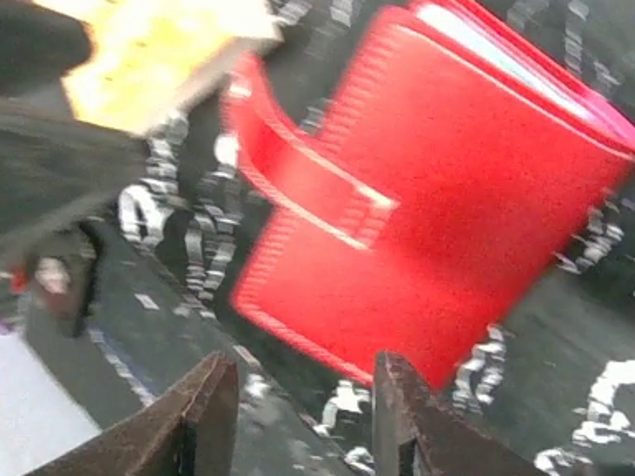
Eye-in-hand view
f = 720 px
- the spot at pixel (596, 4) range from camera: 0.188 m
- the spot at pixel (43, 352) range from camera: 0.431 m
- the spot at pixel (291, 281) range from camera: 0.212 m
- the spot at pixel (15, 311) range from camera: 0.444 m
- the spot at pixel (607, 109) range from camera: 0.189 m
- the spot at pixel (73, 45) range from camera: 0.221 m
